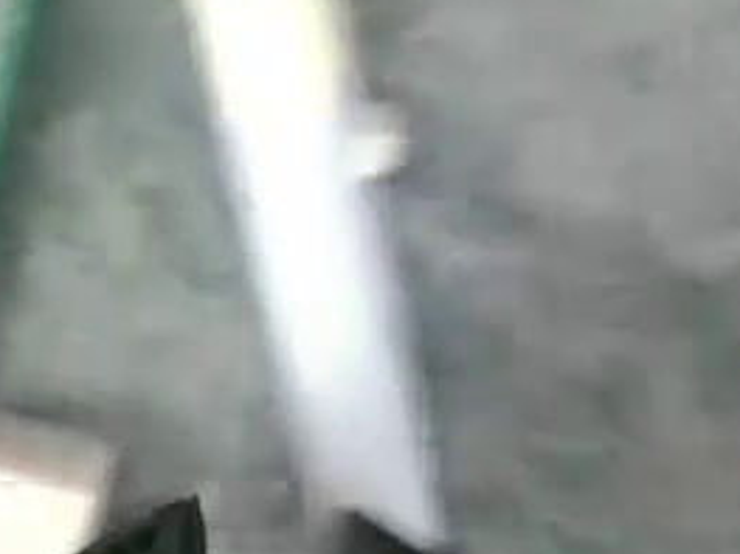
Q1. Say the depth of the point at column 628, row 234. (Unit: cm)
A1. 13.0 cm

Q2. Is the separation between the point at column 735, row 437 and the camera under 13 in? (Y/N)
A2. Y

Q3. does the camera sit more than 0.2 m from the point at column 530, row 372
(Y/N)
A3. N

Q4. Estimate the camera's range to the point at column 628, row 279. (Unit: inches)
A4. 5.2 in

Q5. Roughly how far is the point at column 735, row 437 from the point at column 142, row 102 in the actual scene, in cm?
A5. 7.1 cm

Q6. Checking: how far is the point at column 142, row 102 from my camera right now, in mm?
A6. 124 mm

